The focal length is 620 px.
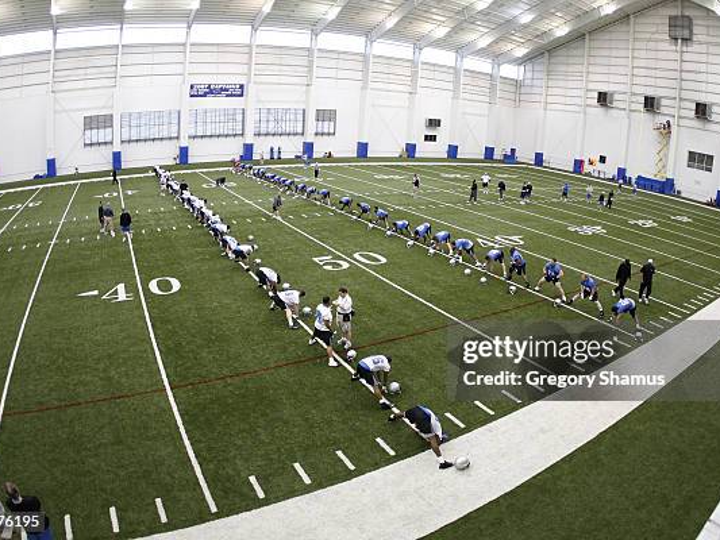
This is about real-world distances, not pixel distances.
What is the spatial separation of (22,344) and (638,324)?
15706 mm

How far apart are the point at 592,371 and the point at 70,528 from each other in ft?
35.6

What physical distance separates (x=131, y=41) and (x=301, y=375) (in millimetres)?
38238

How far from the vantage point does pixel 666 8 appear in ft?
144

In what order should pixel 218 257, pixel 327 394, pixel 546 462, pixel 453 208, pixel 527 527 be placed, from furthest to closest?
pixel 453 208
pixel 218 257
pixel 327 394
pixel 546 462
pixel 527 527

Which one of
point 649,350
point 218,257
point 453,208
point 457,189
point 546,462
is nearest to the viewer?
point 546,462

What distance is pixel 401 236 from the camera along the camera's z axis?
25.9 m

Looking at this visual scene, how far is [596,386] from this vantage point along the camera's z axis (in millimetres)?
13287

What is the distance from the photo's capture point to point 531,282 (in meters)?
20.5

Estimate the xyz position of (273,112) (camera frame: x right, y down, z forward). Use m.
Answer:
(-7.05, -12.84, 50.69)

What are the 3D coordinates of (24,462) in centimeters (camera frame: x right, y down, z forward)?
(-554, 318, 1036)

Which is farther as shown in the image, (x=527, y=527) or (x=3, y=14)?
(x=3, y=14)

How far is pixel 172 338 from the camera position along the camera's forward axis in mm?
15421

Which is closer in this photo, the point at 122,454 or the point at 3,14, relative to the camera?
the point at 122,454

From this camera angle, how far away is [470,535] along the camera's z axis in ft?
28.1

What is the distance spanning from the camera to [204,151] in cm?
4870

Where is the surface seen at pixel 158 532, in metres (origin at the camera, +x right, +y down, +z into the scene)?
(-2.80, 3.65, 8.67)

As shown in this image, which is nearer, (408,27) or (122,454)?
(122,454)

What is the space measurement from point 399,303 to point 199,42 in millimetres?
35818

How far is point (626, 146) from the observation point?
49.6 m

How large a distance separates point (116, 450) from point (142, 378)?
9.14 ft

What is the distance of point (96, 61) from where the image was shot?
42.8m

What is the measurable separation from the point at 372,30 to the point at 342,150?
10.2 m
